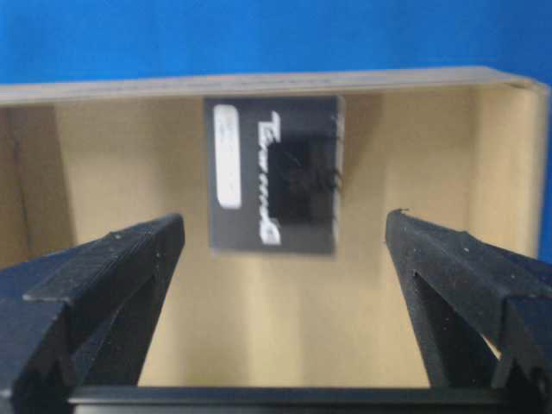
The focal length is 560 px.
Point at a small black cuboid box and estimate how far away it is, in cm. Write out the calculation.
Position in the image: (274, 147)
Endpoints: (273, 97), (273, 251)
Apparent size = 251 − 97 = 154 px
Physical size ≈ 5.5 cm
Depth = focal length × physical size ÷ apparent size = 560 × 5.5 ÷ 154 = 20.0 cm
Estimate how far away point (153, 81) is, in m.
0.23
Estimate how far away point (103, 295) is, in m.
0.10
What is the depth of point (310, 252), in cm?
20.5
